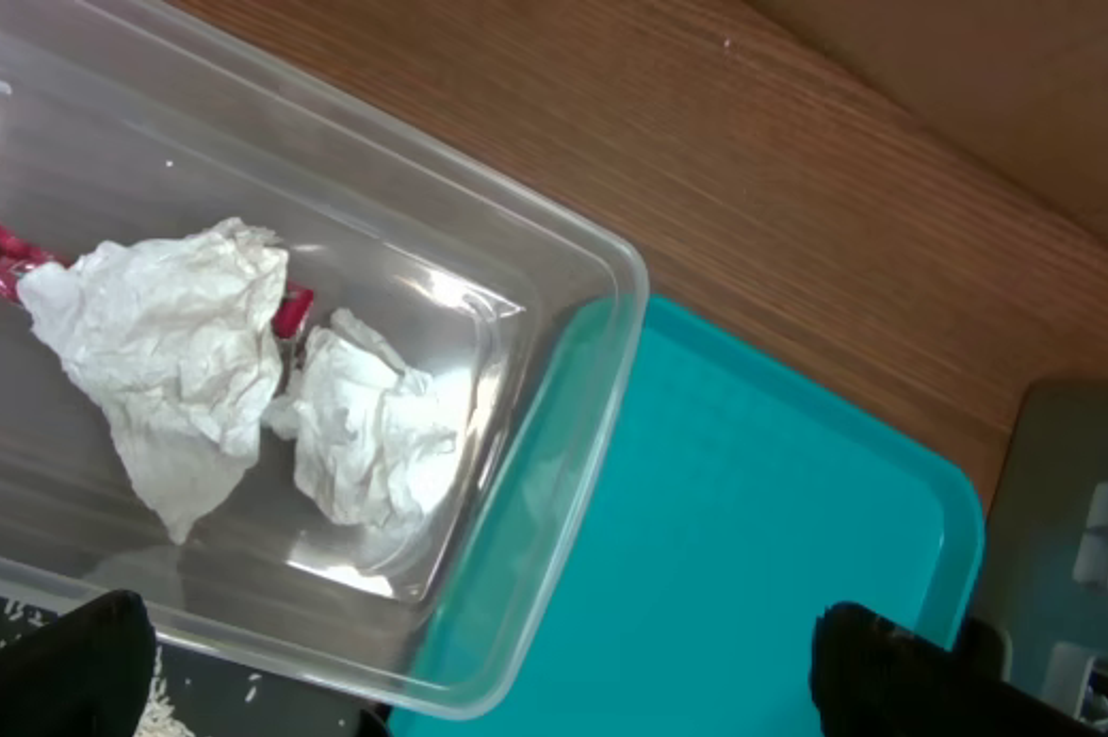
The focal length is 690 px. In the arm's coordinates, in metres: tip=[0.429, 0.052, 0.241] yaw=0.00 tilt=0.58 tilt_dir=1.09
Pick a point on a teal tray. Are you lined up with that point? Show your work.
Teal tray: pixel (774, 510)
Going straight down, the gripper lands at: (338, 487)
Offset right in the image ~ 0.251 m
Offset up in the image ~ -0.021 m
Image right, in the arm's axes = (cos(yaw), sin(yaw)) = (cos(0.00), sin(0.00)) = (1.000, 0.000)
Image up, in the arm's axes = (-sin(yaw), cos(yaw)) = (0.000, 1.000)
Move = offset right * image right + offset up * image up = 0.251 * (1.000, 0.000) + (-0.021) * (0.000, 1.000) = (0.251, -0.021) m
Goal = tip + move = (0.429, 0.052) + (0.251, -0.021) = (0.680, 0.031) m
Distance to move = sqrt(0.251**2 + (-0.021)**2) = 0.252 m
Lined up (within 0.02 m)? 0.252 >= 0.02, so no
